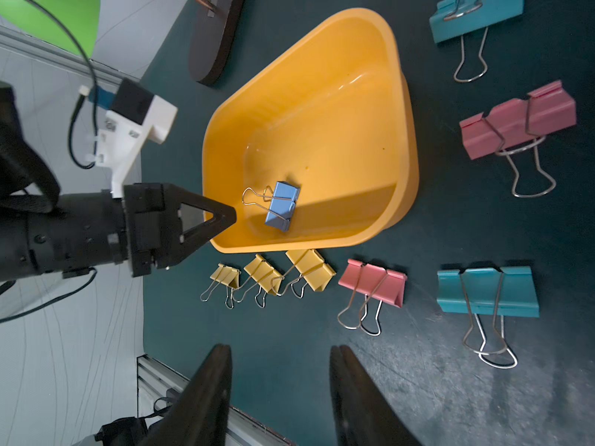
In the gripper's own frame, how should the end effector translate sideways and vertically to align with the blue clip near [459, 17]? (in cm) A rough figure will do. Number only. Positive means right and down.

[13, -13]

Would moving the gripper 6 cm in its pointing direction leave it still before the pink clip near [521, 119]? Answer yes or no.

yes

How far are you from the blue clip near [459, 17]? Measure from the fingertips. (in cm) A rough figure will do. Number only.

24

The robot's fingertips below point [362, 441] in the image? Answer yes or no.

no

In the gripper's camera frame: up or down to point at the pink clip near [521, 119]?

up

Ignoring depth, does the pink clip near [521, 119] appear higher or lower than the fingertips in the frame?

higher

